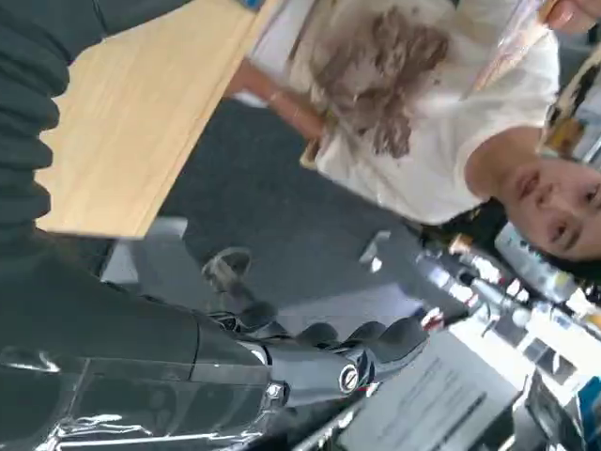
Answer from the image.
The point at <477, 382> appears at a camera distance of 21 feet.
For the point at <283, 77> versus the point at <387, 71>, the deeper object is the point at <283, 77>.
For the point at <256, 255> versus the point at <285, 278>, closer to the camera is the point at <256, 255>.
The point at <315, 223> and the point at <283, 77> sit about 6 feet from each other.
